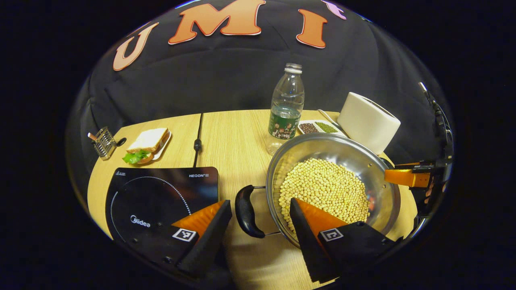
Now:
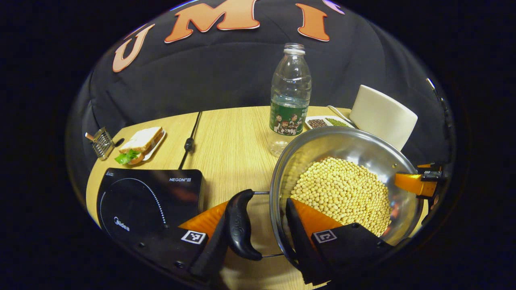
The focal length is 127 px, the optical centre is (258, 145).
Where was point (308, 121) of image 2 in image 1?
[299, 125]
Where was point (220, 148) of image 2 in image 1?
[225, 148]
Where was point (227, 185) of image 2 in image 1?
[234, 181]
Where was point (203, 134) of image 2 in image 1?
[207, 135]
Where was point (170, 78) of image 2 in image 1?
[173, 80]
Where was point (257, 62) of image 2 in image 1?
[256, 68]
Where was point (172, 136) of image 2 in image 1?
[177, 136]
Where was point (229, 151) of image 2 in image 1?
[233, 151]
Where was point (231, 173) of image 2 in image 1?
[236, 170]
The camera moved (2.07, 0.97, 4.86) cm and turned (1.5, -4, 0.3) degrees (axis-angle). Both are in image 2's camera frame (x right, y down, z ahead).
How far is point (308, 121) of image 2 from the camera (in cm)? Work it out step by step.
Same point in image 1: (299, 125)
Lens distortion: too large to triangulate
Depth ~ 32.1 cm
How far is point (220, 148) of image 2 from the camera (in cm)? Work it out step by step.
Same point in image 1: (225, 148)
Lens distortion: small
Without the rotation = (225, 148) rotated by (-1.5, 4, -0.3) degrees = (234, 151)
Disparity in x = 234 - 220 = 14 px
Pixels from centre = 234 - 258 = -24 px
Depth = (focal length * move right - pixels from centre * move ahead) / disparity = (127 * 2.07 - (-24) * 4.86) / 14 = (262.89 - (-116.64)) / 14 = 379.53 / 14 = 27.1 cm
